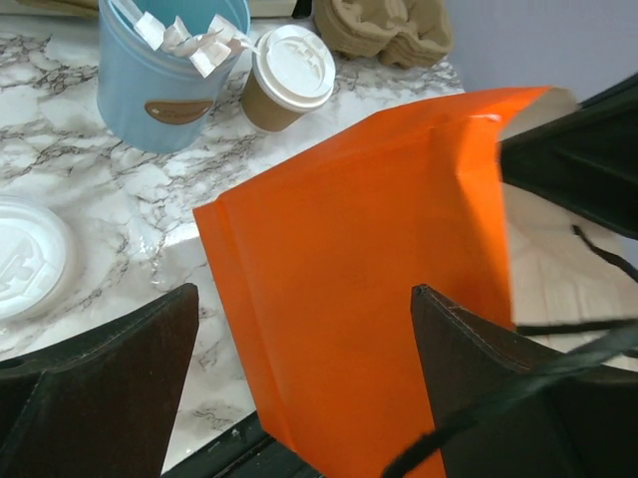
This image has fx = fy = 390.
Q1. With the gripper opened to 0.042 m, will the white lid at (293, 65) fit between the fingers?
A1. no

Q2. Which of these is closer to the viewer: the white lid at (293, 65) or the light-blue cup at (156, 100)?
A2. the light-blue cup

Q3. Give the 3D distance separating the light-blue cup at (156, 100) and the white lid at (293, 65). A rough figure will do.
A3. 0.14 m

